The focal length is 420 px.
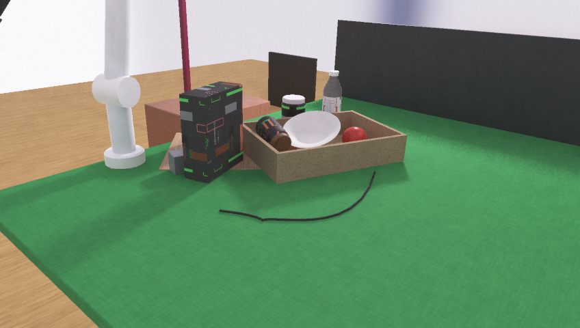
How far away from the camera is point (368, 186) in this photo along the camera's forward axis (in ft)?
3.234

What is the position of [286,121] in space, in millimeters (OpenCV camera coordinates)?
(-9, -119, 1199)

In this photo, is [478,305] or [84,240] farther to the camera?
[84,240]

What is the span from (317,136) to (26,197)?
0.699 meters

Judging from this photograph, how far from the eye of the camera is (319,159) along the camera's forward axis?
1021mm

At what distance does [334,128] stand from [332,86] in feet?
0.741

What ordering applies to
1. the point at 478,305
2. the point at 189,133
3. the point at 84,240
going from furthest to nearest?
the point at 189,133 > the point at 84,240 > the point at 478,305

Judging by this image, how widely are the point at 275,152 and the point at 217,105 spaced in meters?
0.170

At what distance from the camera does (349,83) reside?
1.791 meters

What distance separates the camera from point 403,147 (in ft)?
3.712

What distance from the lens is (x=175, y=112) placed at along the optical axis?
2.296 metres

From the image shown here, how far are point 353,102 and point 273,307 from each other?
1255 mm

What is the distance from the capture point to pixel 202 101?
908 millimetres

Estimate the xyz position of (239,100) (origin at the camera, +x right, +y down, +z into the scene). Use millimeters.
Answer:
(-126, -156, 1042)

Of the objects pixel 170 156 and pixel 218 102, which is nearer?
pixel 218 102

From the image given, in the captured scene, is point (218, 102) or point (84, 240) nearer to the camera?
point (84, 240)

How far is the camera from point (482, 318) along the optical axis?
0.604 metres

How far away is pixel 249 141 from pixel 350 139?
278 mm

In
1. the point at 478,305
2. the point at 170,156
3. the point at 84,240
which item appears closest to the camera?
the point at 478,305

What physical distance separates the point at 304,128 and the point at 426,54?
2.153 ft

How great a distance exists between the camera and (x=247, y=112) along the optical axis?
2.470 metres

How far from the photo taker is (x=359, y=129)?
1.172 m

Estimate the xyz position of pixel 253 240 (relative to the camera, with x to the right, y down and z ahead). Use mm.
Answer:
(-67, 139, 771)
